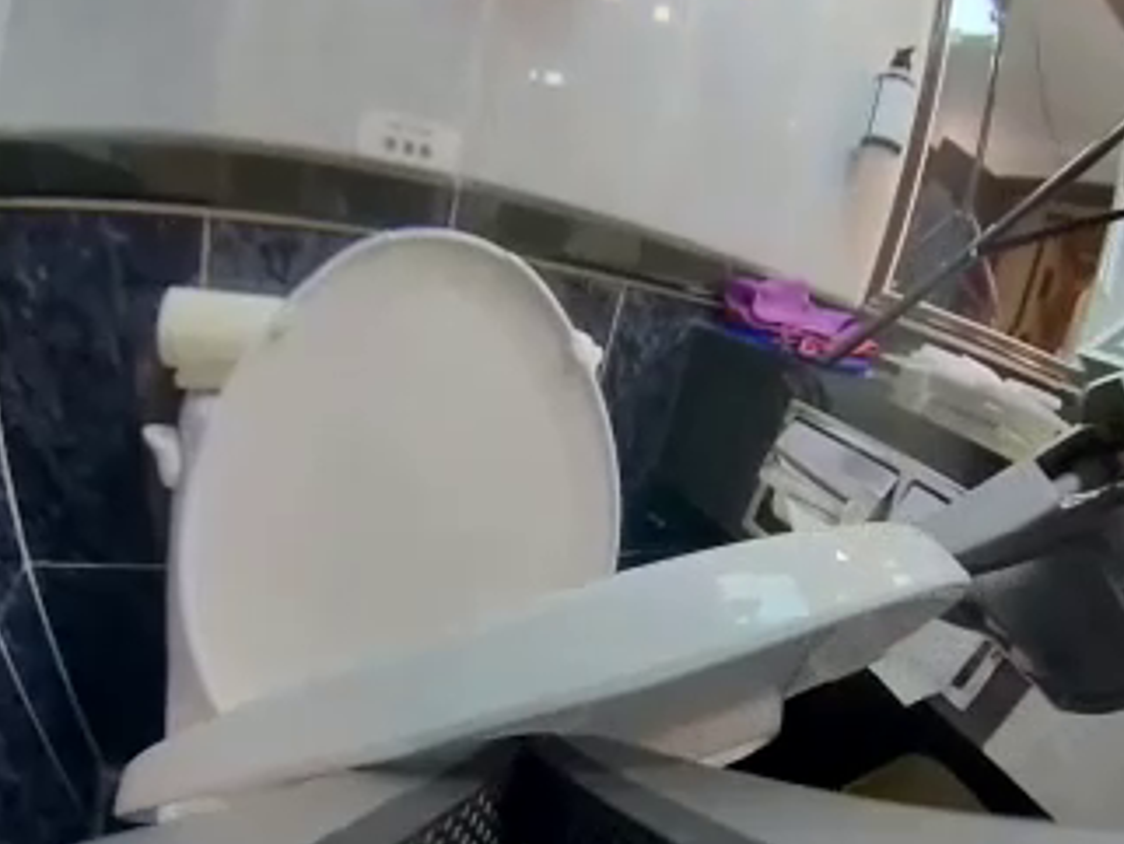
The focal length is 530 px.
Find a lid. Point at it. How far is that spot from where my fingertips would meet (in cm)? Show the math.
Where the fingertips would meet: pixel (552, 714), depth ≈ 11.0 cm
Lid: pixel (407, 460), depth ≈ 38.7 cm
Ahead = object depth - fingertip depth = 38.7 - 11.0 = 27.7 cm
Right of the fingertips ≈ -8.8 cm
Down from the fingertips ≈ -6.2 cm
Straight-line distance = √(ahead² + right² + down²) = √(27.7² + (-8.8)² + (-6.2)²) = 29.7 cm
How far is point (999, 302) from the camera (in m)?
0.68
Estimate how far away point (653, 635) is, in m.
0.10
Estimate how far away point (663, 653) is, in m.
0.09
